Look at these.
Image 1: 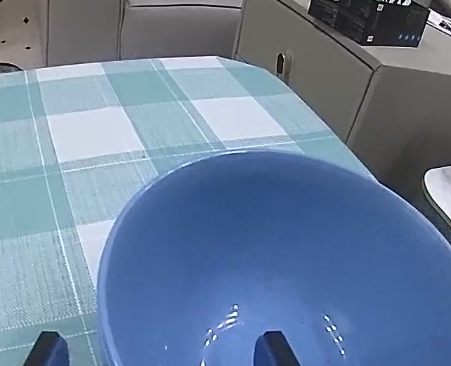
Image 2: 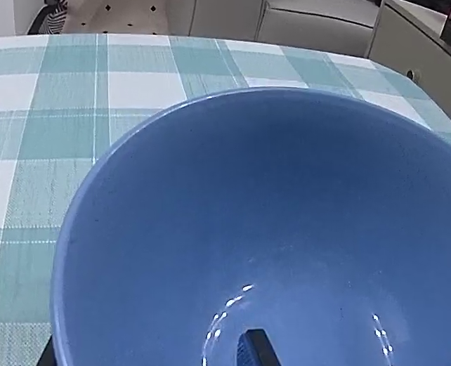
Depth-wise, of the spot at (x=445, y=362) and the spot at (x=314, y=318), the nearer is the spot at (x=445, y=362).
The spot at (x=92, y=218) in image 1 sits 301 mm from the camera.
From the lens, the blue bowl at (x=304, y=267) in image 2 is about 186 mm away.
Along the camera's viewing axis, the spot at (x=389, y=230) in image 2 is 179 mm out.
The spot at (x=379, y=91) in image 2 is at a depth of 537 mm.
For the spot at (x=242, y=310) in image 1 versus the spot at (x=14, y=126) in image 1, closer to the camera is the spot at (x=242, y=310) in image 1.
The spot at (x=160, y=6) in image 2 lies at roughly 1746 mm from the camera.
